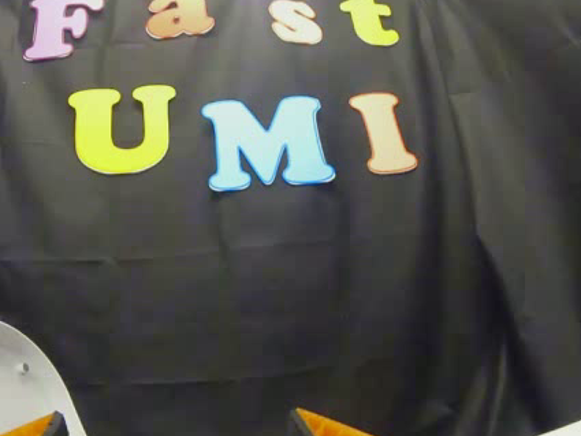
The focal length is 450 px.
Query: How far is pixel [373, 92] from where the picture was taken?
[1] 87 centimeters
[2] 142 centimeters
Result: [2] 142 centimeters
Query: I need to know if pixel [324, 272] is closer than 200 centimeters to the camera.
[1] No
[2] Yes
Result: [2] Yes
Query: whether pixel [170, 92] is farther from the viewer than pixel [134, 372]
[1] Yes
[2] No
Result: [1] Yes
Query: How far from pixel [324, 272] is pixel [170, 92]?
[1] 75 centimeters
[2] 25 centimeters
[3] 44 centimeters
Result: [1] 75 centimeters
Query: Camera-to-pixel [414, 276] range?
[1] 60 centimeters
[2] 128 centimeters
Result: [2] 128 centimeters
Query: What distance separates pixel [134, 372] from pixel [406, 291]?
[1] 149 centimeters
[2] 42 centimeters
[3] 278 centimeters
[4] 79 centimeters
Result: [4] 79 centimeters
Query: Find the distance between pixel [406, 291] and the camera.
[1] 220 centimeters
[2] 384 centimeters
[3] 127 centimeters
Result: [3] 127 centimeters
